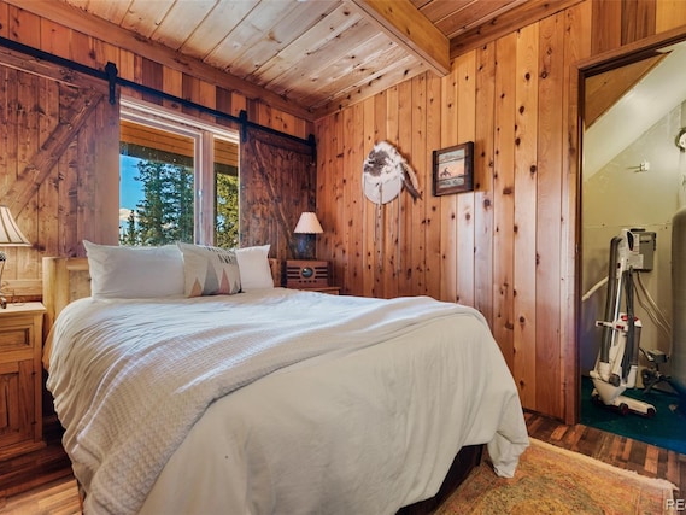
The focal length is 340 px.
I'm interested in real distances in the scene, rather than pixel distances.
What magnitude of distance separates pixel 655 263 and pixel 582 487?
85.9 inches

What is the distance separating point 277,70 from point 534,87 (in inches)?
81.5

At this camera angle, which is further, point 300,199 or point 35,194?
point 300,199

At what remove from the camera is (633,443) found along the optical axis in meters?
1.76

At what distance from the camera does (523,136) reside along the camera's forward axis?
2185 mm

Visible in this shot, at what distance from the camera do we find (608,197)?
285 centimetres

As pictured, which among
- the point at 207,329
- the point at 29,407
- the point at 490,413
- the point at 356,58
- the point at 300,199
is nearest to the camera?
the point at 207,329

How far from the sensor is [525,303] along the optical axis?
218 centimetres

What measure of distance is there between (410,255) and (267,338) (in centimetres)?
210

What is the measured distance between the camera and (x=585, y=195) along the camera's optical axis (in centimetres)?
295

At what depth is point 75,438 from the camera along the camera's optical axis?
93 cm

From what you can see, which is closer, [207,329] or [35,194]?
[207,329]

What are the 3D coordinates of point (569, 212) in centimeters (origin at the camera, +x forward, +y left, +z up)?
(198, -138, 27)

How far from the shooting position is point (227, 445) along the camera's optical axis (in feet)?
2.10

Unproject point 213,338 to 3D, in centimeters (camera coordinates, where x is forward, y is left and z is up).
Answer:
(96, 36, -22)

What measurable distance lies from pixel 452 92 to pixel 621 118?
1.31 m

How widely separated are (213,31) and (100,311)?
82.3 inches

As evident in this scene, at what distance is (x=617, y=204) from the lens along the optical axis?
280 centimetres

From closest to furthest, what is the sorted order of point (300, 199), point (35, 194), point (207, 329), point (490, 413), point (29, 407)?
1. point (207, 329)
2. point (490, 413)
3. point (29, 407)
4. point (35, 194)
5. point (300, 199)

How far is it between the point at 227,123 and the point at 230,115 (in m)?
0.09

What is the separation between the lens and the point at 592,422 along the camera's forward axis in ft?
6.61

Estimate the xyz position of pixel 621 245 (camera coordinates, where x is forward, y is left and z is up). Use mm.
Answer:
(2350, -2020, 87)

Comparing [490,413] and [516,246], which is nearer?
[490,413]
